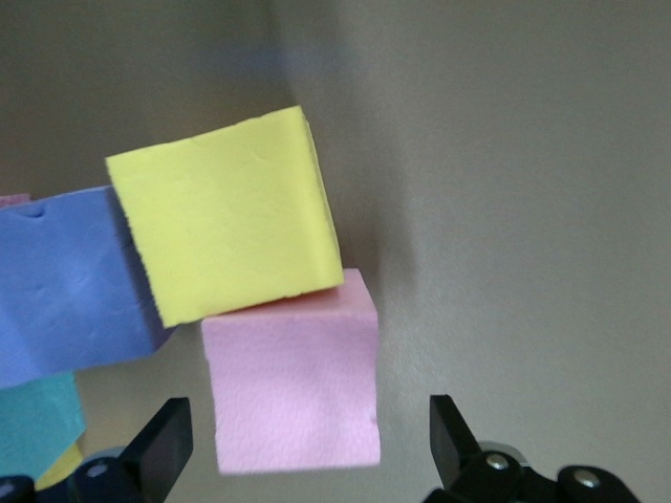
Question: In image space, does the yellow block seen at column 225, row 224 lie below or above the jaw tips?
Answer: Above.

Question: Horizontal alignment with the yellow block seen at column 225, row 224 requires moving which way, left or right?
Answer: Left.

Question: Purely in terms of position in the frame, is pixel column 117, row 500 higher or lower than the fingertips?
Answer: Lower.

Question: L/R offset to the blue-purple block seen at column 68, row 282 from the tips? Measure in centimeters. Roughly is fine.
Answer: Left 8 cm.

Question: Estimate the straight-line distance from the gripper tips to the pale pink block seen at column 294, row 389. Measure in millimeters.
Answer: 34 mm.

